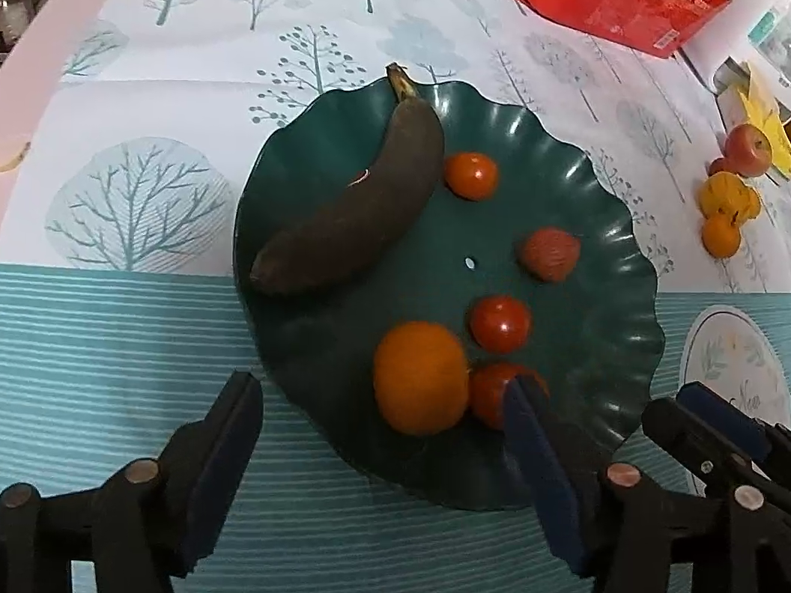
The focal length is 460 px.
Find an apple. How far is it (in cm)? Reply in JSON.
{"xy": [749, 151], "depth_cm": 39.7}
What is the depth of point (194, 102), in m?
0.246
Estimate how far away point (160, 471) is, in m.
0.073
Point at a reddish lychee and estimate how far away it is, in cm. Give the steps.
Location: (549, 254)
Endpoints: (533, 279), (561, 228)
Span in pixels = √((561 − 533)² + (279 − 228)²) = 58 px
Actual span ≈ 3.1 cm
Depth = focal length × actual span ÷ span in pixels = 460 × 3.1 ÷ 58 = 24.6 cm
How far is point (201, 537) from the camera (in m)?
0.068
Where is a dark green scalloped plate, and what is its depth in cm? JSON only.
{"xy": [598, 237], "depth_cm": 26.9}
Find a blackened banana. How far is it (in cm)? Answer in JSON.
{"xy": [358, 200], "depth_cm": 20.4}
